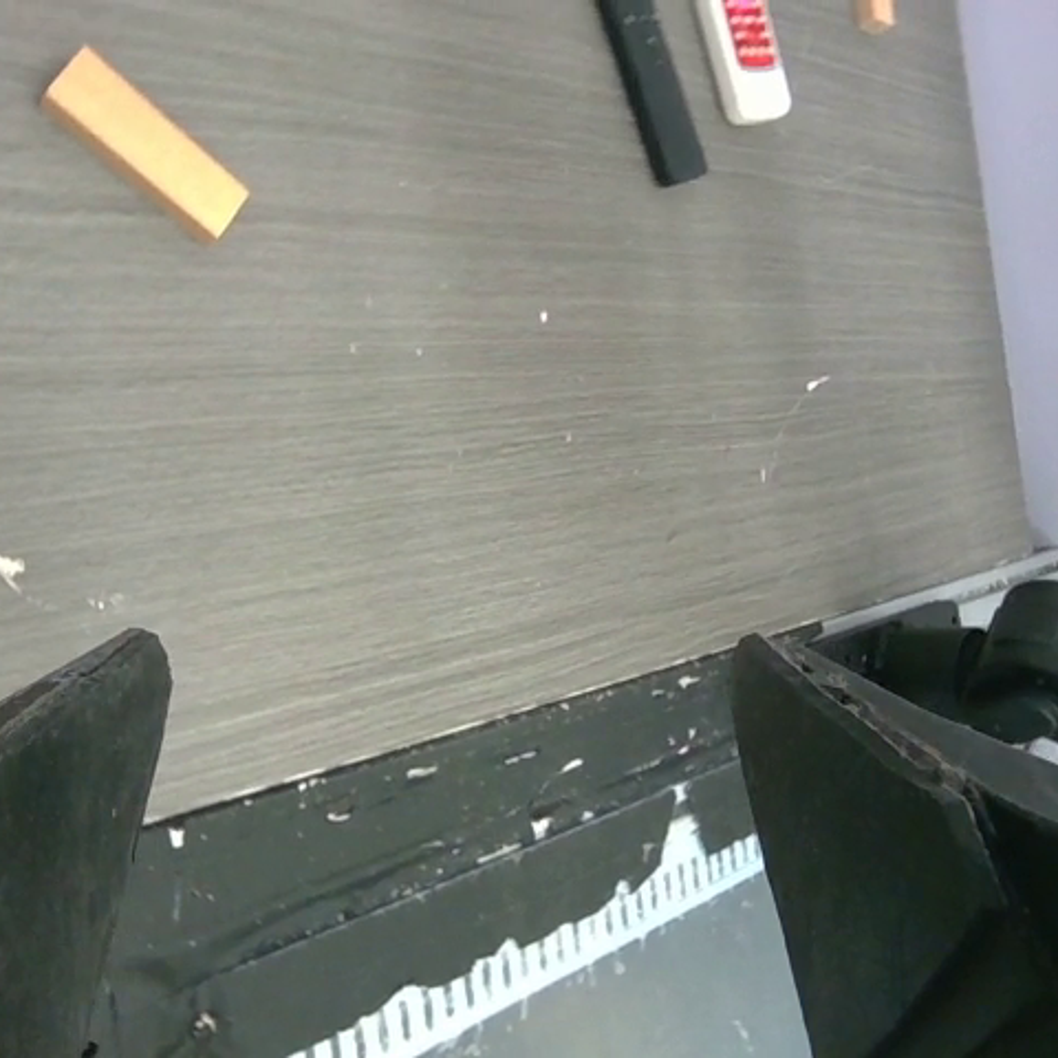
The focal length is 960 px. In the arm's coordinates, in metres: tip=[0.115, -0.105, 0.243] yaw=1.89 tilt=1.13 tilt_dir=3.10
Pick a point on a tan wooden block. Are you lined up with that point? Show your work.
Tan wooden block: pixel (95, 104)
Going straight down, the gripper lands at: (77, 654)
Offset right in the picture ≈ -0.009 m
Offset up in the picture ≈ 0.197 m
Picture right, in the arm's axes = (cos(yaw), sin(yaw)) = (cos(1.89), sin(1.89)) = (-0.314, 0.949)
Picture up, in the arm's axes = (-sin(yaw), cos(yaw)) = (-0.949, -0.314)
Move = offset right · picture right + offset up · picture up = -0.009 · (-0.314, 0.949) + 0.197 · (-0.949, -0.314) = (-0.184, -0.070) m
Goal = tip + move = (0.115, -0.105) + (-0.184, -0.070) = (-0.069, -0.175) m
Length of the move = √((-0.184)² + (-0.070)²) = 0.197 m
Lined up (within 0.02 m)? 0.197 ≥ 0.02, so no
